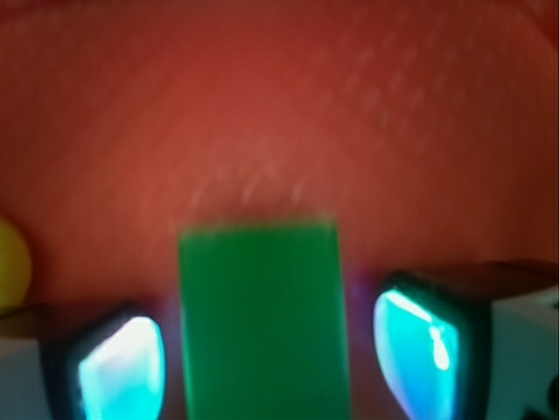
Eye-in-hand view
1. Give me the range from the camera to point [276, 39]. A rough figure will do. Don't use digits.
four inches
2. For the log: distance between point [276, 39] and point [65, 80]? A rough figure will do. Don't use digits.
three inches
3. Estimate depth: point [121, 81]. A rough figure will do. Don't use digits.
three inches
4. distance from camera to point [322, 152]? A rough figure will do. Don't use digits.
three inches
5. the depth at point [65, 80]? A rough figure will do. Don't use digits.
three inches
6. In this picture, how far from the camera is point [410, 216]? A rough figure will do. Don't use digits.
three inches
